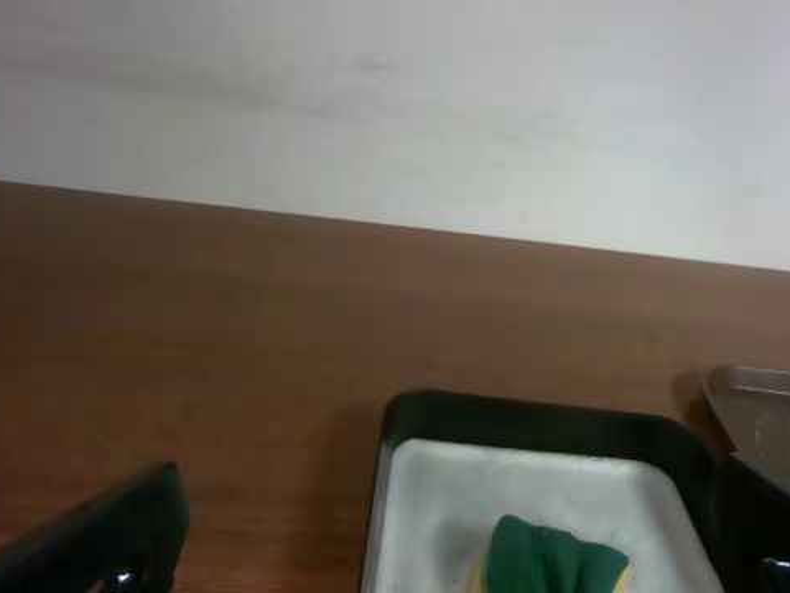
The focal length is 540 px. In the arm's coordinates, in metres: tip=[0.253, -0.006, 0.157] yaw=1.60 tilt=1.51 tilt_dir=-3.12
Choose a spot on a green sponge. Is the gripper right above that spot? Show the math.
Green sponge: at (539, 560)
Spot straight below the gripper: below the picture
Gap right in the picture ≈ 0.058 m
Gap up in the picture ≈ 0.082 m
Picture right, in the arm's axes = (cos(yaw), sin(yaw)) = (cos(1.60), sin(1.60)) = (-0.029, 1.000)
Picture up, in the arm's axes = (-sin(yaw), cos(yaw)) = (-1.000, -0.029)
Move = gap right · picture right + gap up · picture up = 0.058 · (-0.029, 1.000) + 0.082 · (-1.000, -0.029) = (-0.084, 0.056) m
Target = tip + move = (0.253, -0.006) + (-0.084, 0.056) = (0.169, 0.050) m
Length of the move = √((-0.084)² + 0.056²) = 0.101 m
Lined up (within 0.02 m)? 0.101 ≥ 0.02, so no
